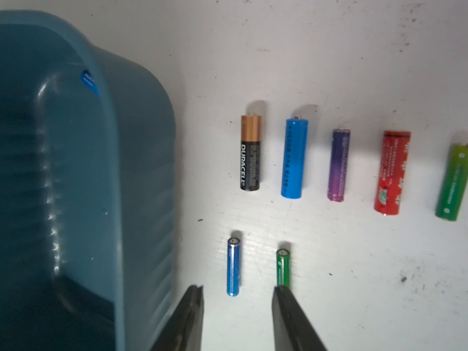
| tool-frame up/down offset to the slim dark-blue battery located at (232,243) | 3.9 centimeters down. |
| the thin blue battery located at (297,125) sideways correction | 3.9 centimeters to the right. |
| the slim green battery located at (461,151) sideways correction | 12.8 centimeters to the right. |
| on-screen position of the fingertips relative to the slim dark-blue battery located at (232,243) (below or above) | Below. |
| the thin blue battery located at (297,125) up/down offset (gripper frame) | 4.5 centimeters up. |
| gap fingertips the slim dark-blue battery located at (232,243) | 8.1 centimeters. |
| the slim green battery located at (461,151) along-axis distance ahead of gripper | 5.8 centimeters. |
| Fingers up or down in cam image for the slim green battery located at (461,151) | Up. |
